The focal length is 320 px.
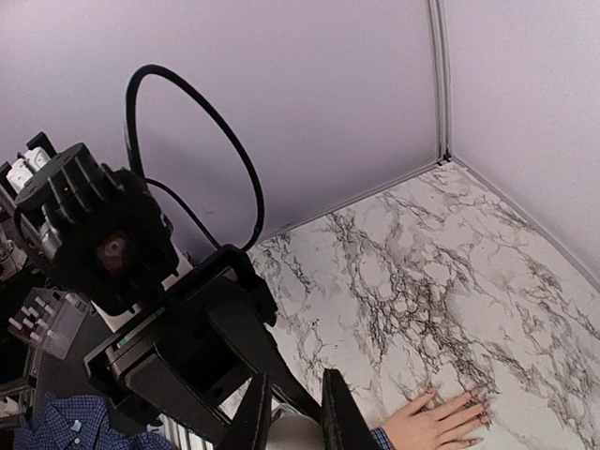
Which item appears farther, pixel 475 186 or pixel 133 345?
pixel 475 186

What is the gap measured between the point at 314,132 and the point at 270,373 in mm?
621

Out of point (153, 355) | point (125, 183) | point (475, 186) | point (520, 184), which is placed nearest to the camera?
point (125, 183)

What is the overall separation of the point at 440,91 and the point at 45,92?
2.866ft

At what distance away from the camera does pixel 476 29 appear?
0.51 metres

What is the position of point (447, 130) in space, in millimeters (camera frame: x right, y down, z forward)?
(412, -243, 765)

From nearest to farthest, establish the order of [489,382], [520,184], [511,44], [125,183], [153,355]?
[125,183], [153,355], [489,382], [511,44], [520,184]

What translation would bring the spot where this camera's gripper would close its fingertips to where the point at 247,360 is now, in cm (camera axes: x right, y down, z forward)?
(-1.9, 0.4, 2.8)

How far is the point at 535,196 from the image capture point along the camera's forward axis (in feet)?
1.78

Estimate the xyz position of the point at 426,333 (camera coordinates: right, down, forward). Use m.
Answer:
(0.216, 0.178, 0.471)

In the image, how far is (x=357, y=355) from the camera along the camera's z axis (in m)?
0.48

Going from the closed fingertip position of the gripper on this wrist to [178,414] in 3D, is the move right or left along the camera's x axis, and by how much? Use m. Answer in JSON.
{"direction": "left", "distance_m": 0.044}

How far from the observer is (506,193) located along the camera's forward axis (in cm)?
62.4

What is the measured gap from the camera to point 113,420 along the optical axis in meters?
0.48

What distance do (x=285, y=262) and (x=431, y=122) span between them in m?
0.52

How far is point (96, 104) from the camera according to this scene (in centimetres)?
50.5

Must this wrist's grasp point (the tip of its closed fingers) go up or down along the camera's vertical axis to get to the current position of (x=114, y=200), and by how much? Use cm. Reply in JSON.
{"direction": "up", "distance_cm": 5.8}

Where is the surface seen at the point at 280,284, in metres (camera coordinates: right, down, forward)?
(-0.022, 0.122, 0.631)

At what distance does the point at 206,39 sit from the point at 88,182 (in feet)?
1.78

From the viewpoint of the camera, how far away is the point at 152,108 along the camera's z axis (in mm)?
548

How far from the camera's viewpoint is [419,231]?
0.63 m

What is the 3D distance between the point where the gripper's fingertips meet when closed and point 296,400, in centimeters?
2.4

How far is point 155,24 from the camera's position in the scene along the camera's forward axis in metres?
0.46

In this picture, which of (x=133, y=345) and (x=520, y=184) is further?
(x=520, y=184)

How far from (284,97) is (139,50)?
0.30m

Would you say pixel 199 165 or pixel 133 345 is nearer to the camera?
pixel 133 345

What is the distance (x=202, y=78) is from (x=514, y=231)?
26.77 inches
